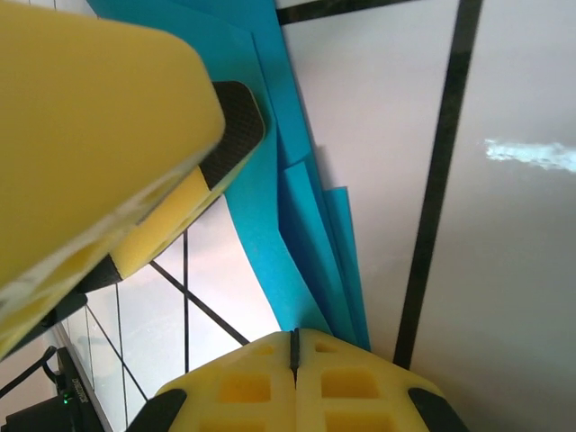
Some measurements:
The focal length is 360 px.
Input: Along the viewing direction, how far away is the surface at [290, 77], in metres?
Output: It's roughly 0.09 m from the lens.
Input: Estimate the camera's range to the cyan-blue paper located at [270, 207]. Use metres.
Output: The camera is 0.10 m from the cyan-blue paper located at [270, 207].
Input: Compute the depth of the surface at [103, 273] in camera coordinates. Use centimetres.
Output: Roughly 11 cm.
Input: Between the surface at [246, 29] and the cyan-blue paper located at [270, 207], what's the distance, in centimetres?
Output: I get 5 cm.
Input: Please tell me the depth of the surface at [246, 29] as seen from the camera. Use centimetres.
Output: It's roughly 10 cm from the lens.
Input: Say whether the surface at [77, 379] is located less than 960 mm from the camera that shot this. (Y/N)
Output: Y
